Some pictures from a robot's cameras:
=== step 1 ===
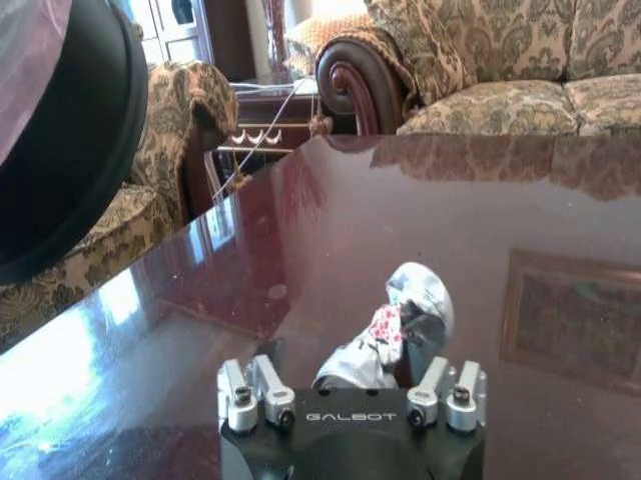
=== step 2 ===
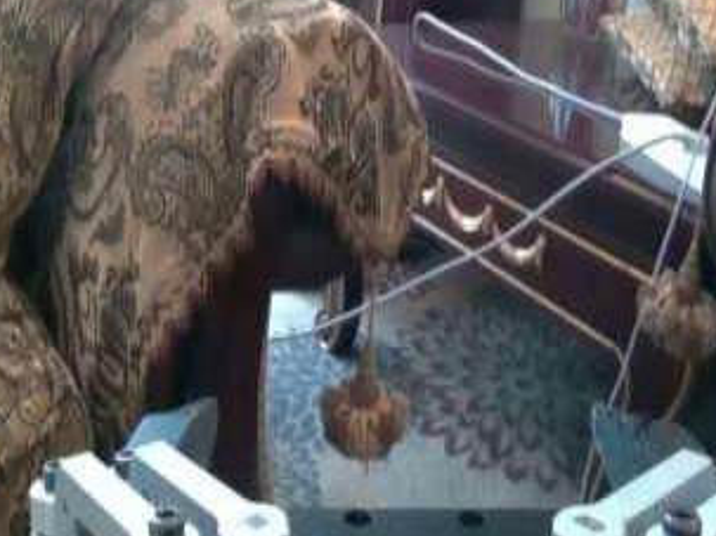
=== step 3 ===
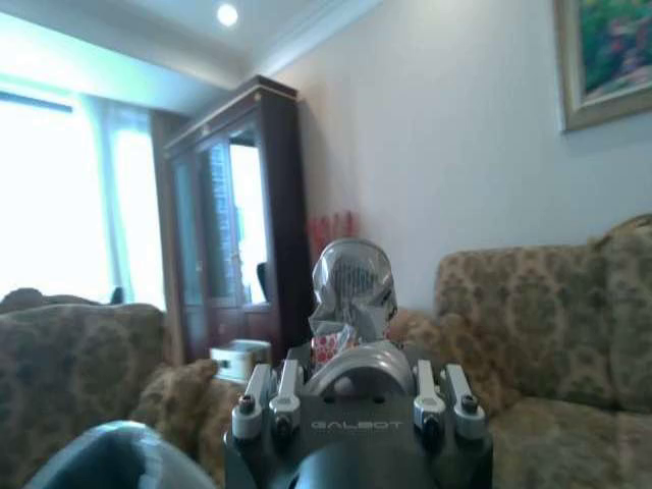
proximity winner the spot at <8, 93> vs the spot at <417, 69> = spot at <417, 69>
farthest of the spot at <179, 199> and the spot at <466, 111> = spot at <179, 199>
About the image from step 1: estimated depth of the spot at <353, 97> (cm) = 122.5
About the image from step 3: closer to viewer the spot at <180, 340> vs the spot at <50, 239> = spot at <50, 239>
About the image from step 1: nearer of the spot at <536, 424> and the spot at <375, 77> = spot at <536, 424>
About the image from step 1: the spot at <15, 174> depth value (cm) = 18.8
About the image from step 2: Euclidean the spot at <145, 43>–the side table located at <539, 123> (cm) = 67.2
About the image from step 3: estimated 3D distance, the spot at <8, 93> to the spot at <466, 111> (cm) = 363.5
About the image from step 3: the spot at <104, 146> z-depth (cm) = 323.8
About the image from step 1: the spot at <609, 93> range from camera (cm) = 101.1
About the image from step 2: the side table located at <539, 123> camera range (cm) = 117.8
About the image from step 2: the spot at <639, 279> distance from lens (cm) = 102.6
